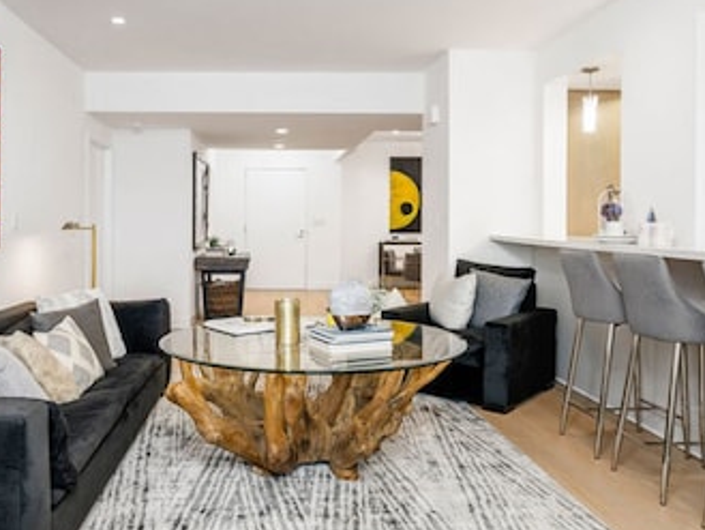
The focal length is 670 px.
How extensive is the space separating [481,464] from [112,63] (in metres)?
4.08

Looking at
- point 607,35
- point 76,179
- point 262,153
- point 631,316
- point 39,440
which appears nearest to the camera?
point 39,440

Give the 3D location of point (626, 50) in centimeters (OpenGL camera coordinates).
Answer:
(157, 125, -400)

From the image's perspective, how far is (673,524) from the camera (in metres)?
2.76

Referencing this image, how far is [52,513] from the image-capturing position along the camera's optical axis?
206 centimetres

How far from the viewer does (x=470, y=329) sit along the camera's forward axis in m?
4.54

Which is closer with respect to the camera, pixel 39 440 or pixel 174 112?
pixel 39 440

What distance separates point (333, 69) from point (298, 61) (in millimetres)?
431

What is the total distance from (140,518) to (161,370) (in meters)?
1.44

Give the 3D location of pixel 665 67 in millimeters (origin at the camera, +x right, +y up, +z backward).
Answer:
(1634, 1051, -3663)

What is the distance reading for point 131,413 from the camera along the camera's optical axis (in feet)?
10.3

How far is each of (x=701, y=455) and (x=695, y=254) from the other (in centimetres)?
108

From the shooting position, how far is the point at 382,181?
1057cm

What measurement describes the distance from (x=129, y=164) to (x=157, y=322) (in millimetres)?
3335

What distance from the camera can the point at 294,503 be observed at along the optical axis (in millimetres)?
2784

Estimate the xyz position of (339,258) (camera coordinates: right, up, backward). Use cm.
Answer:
(-24, 12, -1062)

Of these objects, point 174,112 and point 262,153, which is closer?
point 174,112

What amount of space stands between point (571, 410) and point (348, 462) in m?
1.83

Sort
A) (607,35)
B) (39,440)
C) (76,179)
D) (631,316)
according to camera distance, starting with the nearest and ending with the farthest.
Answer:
(39,440) < (631,316) < (607,35) < (76,179)

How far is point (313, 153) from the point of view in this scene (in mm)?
10504

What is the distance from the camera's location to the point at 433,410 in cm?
420

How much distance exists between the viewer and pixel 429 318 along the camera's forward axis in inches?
191
